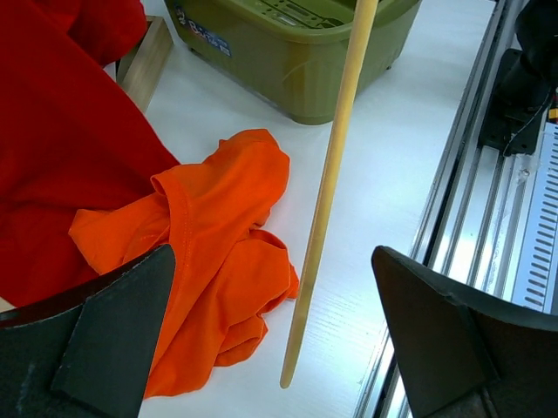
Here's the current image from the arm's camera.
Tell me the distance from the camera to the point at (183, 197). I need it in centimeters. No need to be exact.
The distance from the camera to the point at (183, 197) is 34 centimetres.
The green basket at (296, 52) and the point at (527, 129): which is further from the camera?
Between the green basket at (296, 52) and the point at (527, 129), the greater distance from the camera belongs to the point at (527, 129).
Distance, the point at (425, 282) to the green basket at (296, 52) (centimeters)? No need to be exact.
distance from the point at (425, 282) to the green basket at (296, 52) is roughly 34 centimetres
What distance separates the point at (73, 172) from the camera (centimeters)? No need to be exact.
Seen from the camera, the point at (73, 172) lies at a depth of 36 centimetres.
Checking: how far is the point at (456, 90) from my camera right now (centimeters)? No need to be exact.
The distance from the camera to the point at (456, 90) comes out to 52 centimetres.
